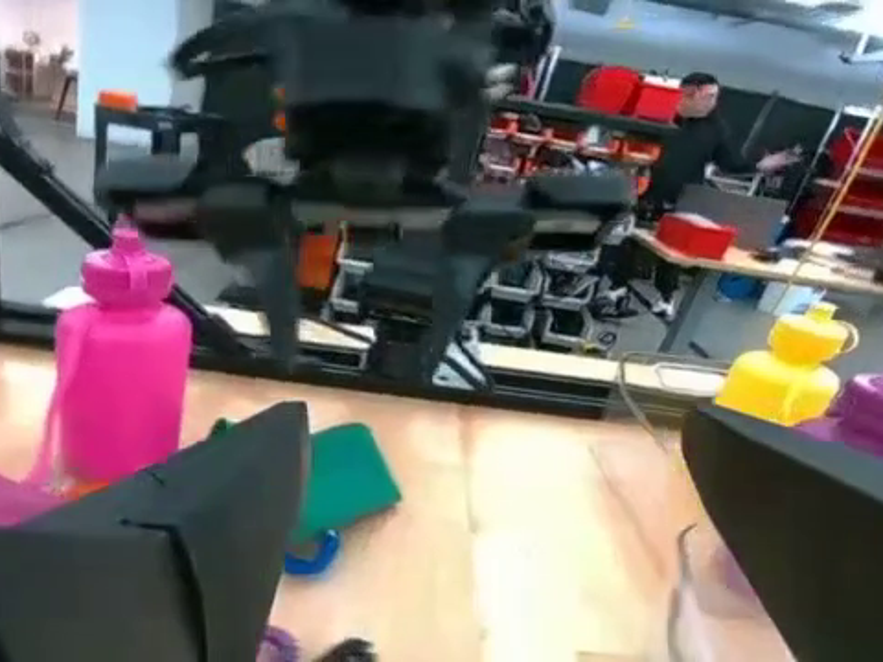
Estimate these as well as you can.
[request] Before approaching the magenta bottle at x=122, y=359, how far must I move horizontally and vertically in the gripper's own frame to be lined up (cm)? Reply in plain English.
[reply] You'd move 22.0 centimeters to the left and 9.6 centimeters down.
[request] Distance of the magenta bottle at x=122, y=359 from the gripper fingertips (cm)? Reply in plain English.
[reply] 35.0 centimeters.
